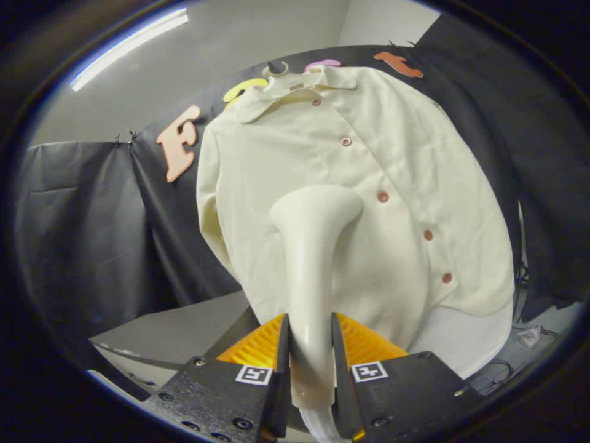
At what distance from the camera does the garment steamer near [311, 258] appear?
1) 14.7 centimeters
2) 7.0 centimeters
1)
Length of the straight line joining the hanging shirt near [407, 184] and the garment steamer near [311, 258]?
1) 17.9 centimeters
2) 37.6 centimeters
1)
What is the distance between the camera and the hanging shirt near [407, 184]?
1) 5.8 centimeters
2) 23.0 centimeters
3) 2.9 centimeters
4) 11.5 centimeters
2)
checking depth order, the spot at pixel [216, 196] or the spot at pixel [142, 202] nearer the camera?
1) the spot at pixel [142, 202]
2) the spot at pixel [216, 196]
2)
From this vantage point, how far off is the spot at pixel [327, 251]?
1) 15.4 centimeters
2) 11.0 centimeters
1)
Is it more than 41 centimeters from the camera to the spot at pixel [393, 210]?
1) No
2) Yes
1)
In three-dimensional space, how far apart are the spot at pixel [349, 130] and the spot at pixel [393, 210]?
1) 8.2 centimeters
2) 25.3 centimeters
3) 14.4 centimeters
3)
